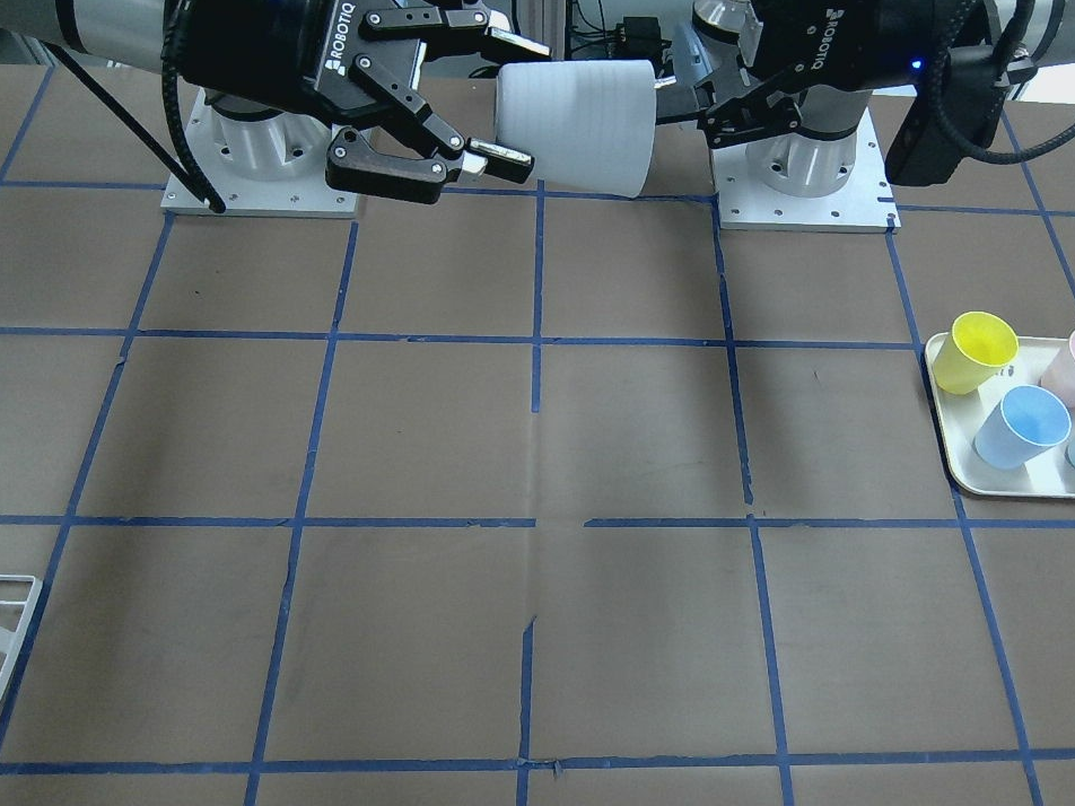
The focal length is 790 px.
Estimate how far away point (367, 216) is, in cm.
105.0
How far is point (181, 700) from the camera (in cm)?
74.5
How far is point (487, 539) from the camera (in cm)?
83.9
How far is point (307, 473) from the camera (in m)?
0.870
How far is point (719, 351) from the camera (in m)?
0.977
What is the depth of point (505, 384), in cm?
94.0
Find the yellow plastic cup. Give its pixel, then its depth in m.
(977, 347), 0.945 m
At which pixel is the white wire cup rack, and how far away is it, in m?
(3, 614), 0.774 m
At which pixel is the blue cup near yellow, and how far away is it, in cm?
(1028, 419), 89.3 cm
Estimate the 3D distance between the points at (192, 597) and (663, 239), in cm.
70.0
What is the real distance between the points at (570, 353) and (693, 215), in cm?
29.0
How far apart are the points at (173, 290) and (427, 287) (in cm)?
31.6
